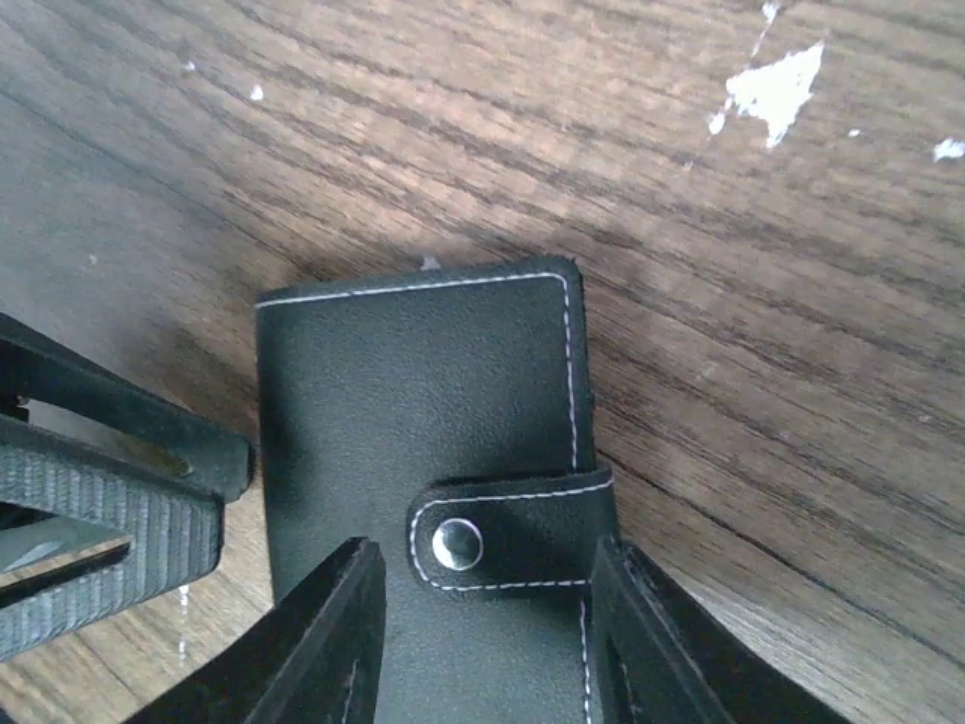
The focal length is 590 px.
### which way from the white scuff located at [772, 91] is the gripper in the image, left or right?
left

### Compared to the round metal snap located at [457, 539], which way vertically is the black card holder located at [427, 400] in the image, down or up?
up

### The black card holder located at [427, 400] doesn't move. Which direction in the frame, up or down, does the white scuff located at [772, 91] have to travel to reach it?
down

### For the gripper to distance itself from the black card holder located at [427, 400], does it need to move left or right?
right

### Keeping the round metal snap located at [457, 539] where it is, which way must the white scuff located at [772, 91] be moved to reach it, right or left?
left

